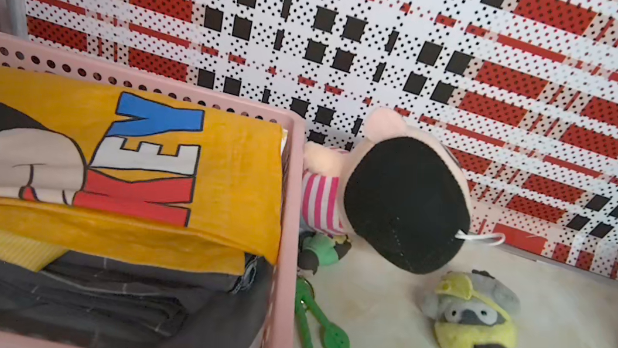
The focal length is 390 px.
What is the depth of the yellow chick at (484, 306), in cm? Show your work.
Real size: about 7.1 cm
Edge pixels: (435, 334), (512, 292)
Size in pixels = sqrt((512 - 435)^2 + (334 - 292)^2) = 88 px
Depth = focal length * real size / size in pixels = 390 * 7.1 / 88 = 31.5 cm
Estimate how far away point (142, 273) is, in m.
0.238
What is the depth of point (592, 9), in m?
0.357
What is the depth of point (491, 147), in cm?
45.0
